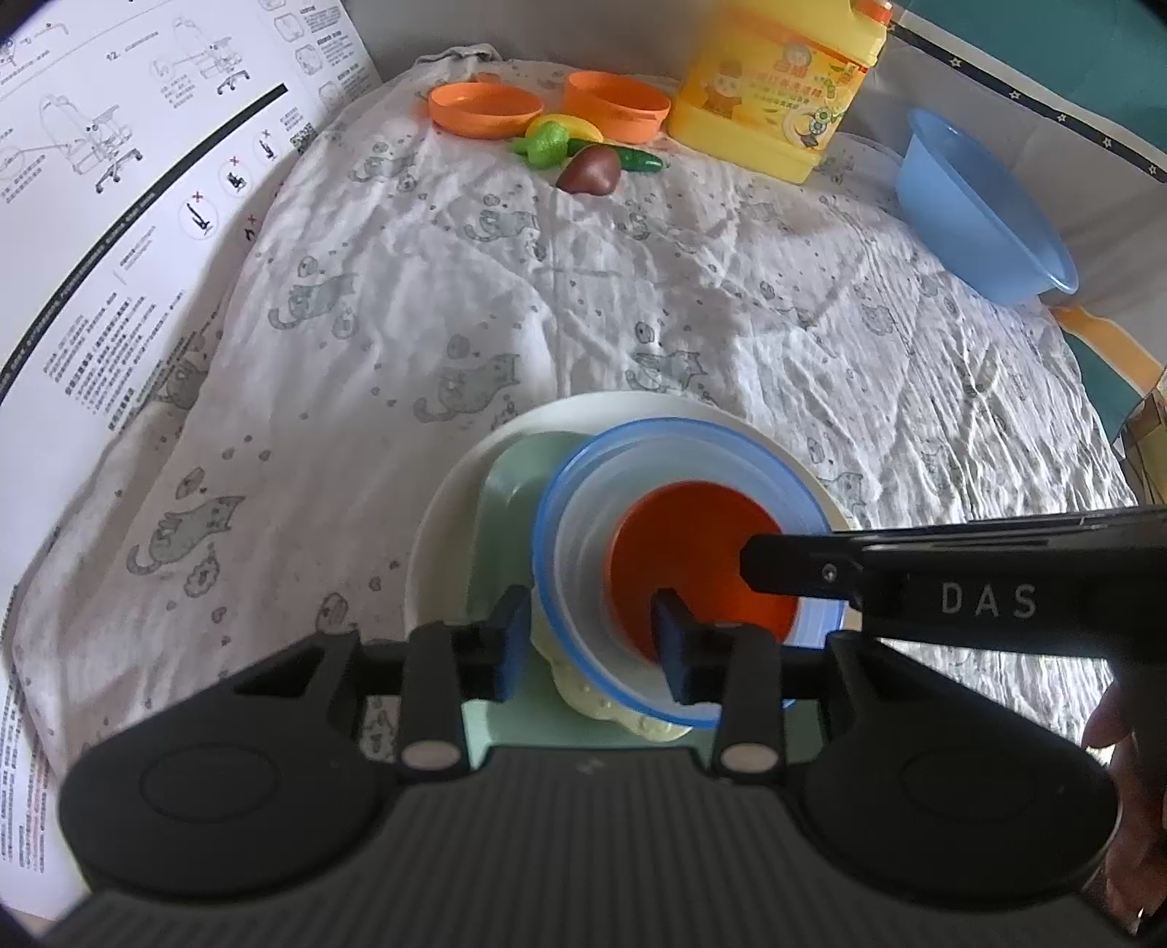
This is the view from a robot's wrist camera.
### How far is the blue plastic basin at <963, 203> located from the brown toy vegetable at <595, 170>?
~36.3 cm

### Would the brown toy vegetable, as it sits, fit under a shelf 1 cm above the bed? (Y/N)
N

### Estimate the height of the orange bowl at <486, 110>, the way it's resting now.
~2.4 cm

